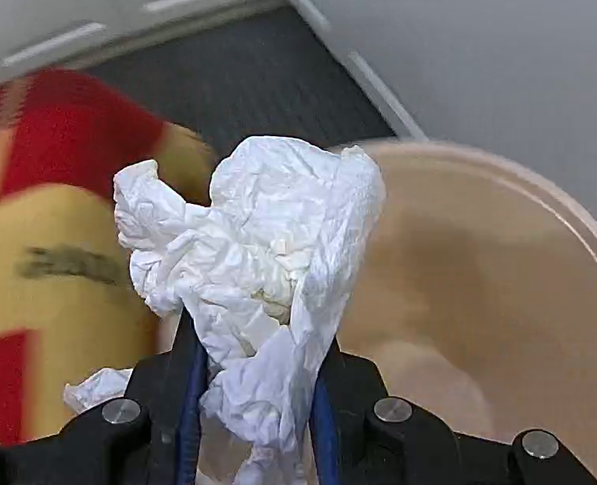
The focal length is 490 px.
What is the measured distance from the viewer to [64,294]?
0.194 m

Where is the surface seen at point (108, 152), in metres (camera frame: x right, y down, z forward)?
(-0.124, -0.058, 0.298)

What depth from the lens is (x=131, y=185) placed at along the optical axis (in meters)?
0.123

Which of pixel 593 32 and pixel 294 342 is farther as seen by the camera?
pixel 593 32

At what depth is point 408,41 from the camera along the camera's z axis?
0.677m

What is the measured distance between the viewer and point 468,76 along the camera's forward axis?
0.554m

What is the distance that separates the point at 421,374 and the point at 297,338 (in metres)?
0.365

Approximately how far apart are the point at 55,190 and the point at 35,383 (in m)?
0.107

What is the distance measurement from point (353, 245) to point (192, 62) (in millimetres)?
1229

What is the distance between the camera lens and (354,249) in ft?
0.356

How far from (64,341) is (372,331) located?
0.317 meters

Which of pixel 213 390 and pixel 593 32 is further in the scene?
pixel 593 32

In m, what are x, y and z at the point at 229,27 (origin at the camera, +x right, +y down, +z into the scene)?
(-0.190, -0.618, 1.293)

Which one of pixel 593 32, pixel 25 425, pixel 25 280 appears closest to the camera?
pixel 25 425

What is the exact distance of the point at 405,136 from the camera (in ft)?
2.712

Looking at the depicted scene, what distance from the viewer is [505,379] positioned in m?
0.383

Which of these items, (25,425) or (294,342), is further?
(25,425)

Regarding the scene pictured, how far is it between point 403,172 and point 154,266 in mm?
229

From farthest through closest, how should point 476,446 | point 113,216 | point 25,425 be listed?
1. point 113,216
2. point 25,425
3. point 476,446

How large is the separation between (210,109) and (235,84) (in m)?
0.101

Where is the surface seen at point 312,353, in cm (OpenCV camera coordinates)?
(0.3, 2.2, 9.5)

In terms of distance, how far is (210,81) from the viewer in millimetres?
1141

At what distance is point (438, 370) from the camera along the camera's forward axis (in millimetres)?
427
